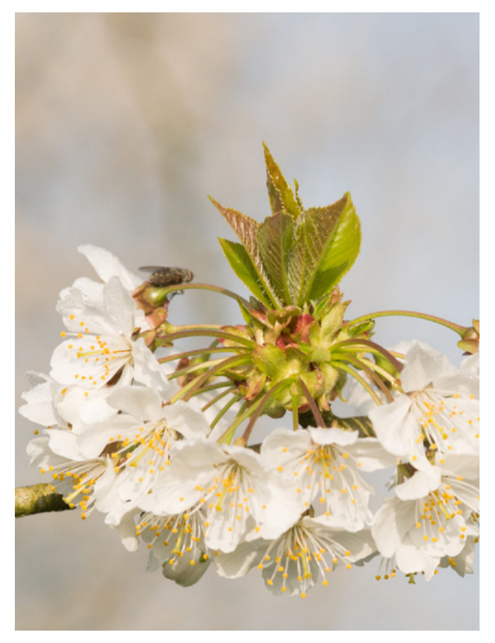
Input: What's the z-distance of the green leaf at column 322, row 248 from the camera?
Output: Close to 119 mm.
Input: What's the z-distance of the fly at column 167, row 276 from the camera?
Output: Close to 141 mm.
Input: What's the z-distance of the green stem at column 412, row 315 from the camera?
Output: Close to 127 mm.
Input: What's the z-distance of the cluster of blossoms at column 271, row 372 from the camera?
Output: Close to 121 mm.
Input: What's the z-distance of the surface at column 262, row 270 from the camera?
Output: Close to 124 mm.
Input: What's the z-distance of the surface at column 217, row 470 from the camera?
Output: Close to 109 mm.
